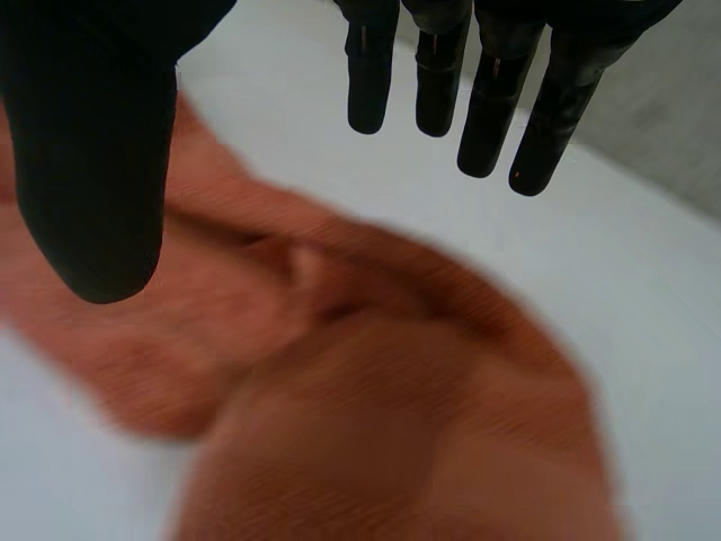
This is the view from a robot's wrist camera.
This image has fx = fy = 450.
### What is the true 3D distance from the spot at (x=682, y=77) to the spot at (x=639, y=246), in inches? Tell me briefly.
That's roughly 9 inches.

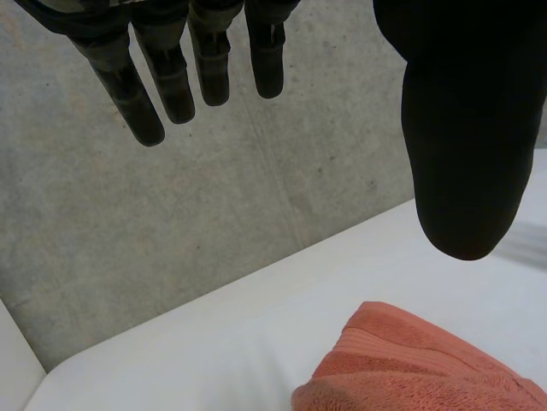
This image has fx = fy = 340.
### What is the true 3D distance from the spot at (x=20, y=144) to the spot at (x=358, y=125), in inches? Tell me briefly.
That's roughly 26 inches.

